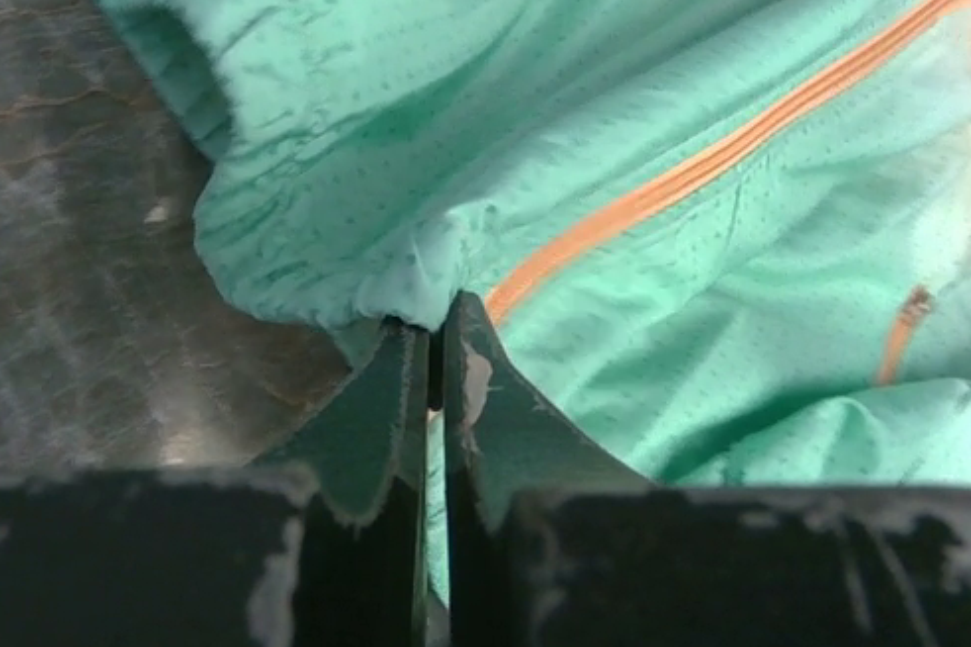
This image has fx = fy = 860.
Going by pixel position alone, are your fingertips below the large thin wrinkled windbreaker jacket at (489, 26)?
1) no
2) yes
2
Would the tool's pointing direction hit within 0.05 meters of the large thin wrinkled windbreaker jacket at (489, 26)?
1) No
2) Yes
2
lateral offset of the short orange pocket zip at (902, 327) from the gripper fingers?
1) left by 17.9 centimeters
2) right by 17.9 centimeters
2
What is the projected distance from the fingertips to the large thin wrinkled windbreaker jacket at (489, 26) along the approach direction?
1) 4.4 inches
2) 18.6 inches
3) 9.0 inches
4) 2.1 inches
1
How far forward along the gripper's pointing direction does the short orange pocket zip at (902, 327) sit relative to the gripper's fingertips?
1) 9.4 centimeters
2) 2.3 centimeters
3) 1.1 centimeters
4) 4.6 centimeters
1
